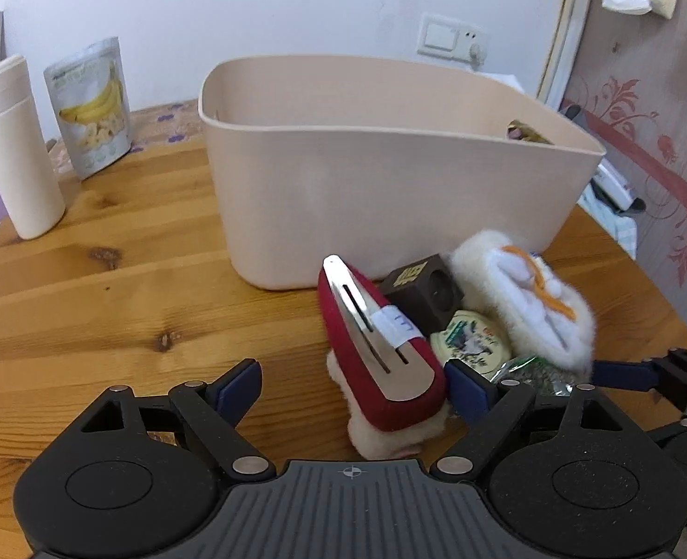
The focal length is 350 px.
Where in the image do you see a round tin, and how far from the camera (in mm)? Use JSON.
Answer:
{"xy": [470, 344], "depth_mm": 187}

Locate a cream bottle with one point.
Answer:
[20, 149]

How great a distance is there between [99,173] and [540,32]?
37.01 inches

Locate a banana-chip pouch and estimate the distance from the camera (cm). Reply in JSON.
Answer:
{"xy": [92, 107], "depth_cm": 28.4}

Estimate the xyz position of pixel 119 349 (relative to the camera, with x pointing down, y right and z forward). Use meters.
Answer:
(0.044, -0.142, 0.184)

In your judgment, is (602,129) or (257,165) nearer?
(257,165)

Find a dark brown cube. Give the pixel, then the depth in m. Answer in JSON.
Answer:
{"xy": [424, 293], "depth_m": 0.179}

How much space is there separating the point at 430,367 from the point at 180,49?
0.60m

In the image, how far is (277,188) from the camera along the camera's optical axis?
0.16 m

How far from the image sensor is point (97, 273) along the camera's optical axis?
223 mm

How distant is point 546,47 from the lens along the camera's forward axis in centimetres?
61.7

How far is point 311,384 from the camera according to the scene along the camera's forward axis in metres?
0.19

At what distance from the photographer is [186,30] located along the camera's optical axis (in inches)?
16.40

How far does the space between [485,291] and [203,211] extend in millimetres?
237

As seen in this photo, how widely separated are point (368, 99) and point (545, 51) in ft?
2.28

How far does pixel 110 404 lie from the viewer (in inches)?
3.08

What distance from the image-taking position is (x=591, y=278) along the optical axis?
27.7 centimetres

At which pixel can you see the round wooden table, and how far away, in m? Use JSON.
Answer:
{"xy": [122, 312], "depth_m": 0.203}

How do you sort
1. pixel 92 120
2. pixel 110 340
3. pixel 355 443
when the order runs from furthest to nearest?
1. pixel 92 120
2. pixel 110 340
3. pixel 355 443

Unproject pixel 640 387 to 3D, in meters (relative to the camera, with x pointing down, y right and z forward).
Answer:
(0.067, 0.185, 0.149)

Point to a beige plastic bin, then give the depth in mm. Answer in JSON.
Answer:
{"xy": [391, 182], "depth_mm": 165}

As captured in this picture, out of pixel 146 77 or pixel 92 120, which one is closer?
pixel 92 120

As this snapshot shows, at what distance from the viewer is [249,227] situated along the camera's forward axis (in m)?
0.18
